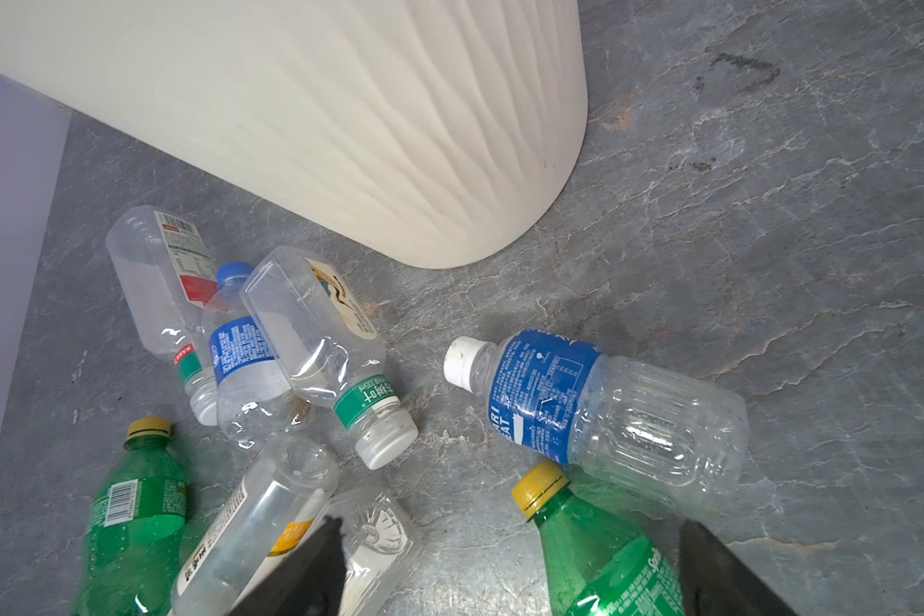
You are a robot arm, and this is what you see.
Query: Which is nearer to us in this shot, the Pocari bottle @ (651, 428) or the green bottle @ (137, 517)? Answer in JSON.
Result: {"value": "Pocari bottle"}
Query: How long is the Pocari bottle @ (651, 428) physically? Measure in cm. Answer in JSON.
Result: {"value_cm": 16.0}
